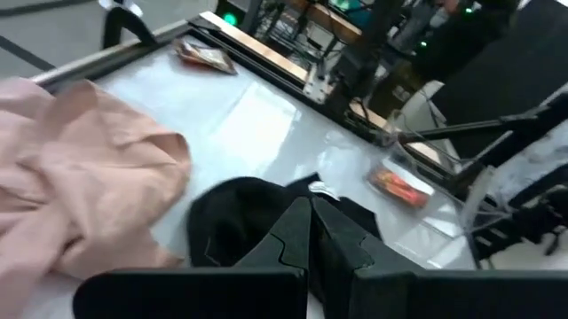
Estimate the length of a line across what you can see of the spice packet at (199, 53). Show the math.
Actual size: about 11.9 cm
Opposite edges: (174, 47), (232, 63)
Size in the image = sqrt((232 - 174)^2 + (63 - 47)^2) = 60 px
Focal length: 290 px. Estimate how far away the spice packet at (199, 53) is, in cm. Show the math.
Depth = focal length * actual size / size in the image = 290 * 11.9 / 60 = 57.5 cm
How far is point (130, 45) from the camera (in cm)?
48.5
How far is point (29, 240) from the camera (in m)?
0.220
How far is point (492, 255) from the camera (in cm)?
79.1
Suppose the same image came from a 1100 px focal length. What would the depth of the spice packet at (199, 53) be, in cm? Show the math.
Depth = focal length * actual size / size in the image = 1100 * 11.9 / 60 = 218.2 cm
